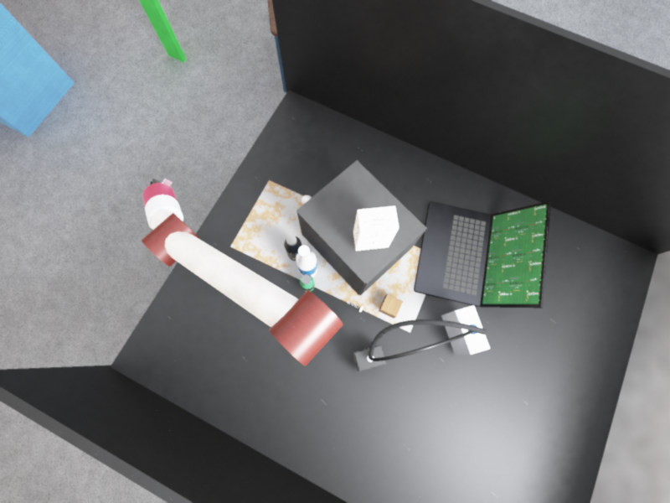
1. distance the box at pixel 375,227 and the laptop at pixel 485,256
In centimetres, please.
55.6cm
2. how far is the surface at 646,458 from the bottle at pixel 306,261 in real life
In centimetres, please.
103.7cm
3. dist the surface at 501,143 to the surface at 601,401? In centimetres, please.
85.7cm
4. what's the real distance the surface at 270,45 to the surface at 595,67
In centimetres, please.
216.2cm
5. What distance separates the box at pixel 375,227 from the camera? In centimetres, please.
89.1cm
